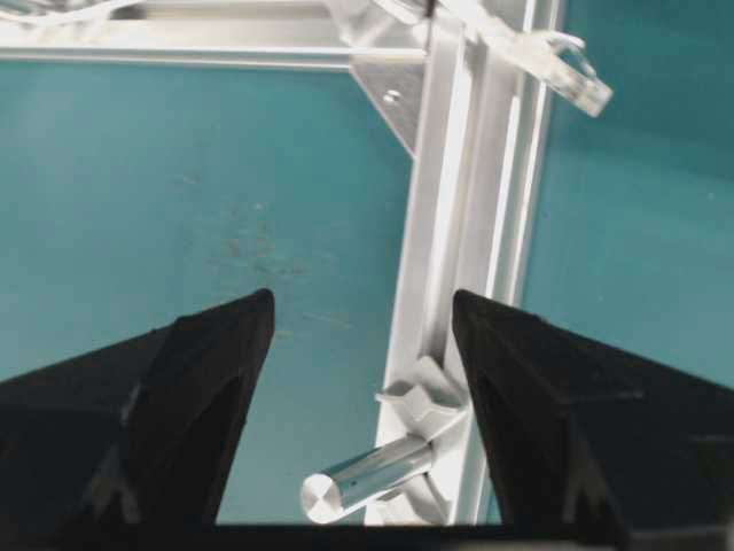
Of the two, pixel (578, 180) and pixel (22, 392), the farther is pixel (578, 180).
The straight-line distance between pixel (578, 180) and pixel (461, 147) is 38 millimeters.
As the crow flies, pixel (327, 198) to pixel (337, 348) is 54 millimeters.
